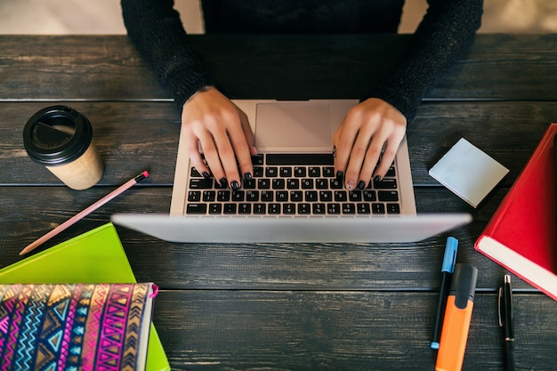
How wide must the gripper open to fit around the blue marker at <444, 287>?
1.0 centimeters
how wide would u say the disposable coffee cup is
7.7 centimeters
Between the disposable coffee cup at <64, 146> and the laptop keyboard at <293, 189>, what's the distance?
28.2 centimeters
